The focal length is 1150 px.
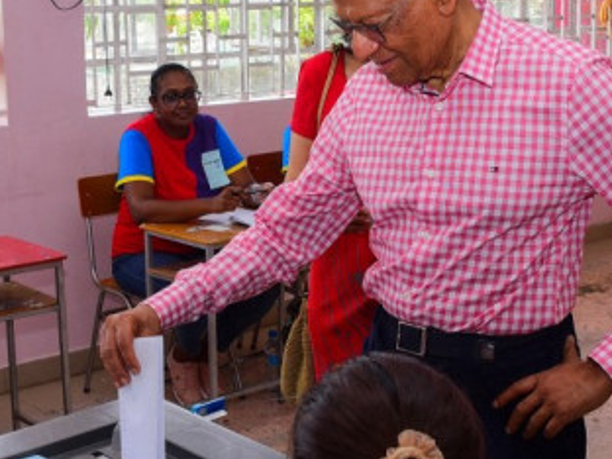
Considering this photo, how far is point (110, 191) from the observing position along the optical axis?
4.87m

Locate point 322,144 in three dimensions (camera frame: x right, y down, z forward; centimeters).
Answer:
(3, -15, 203)

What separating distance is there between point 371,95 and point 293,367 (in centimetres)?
113

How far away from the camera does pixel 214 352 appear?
4.43m

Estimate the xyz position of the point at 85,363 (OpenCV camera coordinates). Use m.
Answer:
(-0.98, 0.60, 5.04)

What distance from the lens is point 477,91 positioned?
1.78 meters

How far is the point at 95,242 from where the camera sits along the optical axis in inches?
199

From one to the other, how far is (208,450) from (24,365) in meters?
3.34

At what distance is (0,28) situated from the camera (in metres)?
4.62

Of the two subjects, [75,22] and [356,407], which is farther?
[75,22]

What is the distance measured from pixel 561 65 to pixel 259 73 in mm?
4093

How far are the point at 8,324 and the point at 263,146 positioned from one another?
6.67ft

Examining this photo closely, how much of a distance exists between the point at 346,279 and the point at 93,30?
2.75m

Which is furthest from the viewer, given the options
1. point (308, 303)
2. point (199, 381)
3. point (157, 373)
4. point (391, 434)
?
point (199, 381)

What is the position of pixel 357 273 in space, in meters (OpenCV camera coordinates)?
(0.12, 0.10, 2.66)

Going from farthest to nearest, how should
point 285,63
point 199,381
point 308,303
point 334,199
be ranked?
point 285,63 → point 199,381 → point 308,303 → point 334,199

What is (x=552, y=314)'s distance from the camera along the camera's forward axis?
71.1 inches

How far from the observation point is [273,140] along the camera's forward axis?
5.76m

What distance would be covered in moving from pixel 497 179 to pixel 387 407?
0.62m

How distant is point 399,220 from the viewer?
1.86 metres

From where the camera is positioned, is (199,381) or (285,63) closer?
(199,381)

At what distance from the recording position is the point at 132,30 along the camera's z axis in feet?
16.9

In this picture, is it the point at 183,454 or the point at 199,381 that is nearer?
the point at 183,454
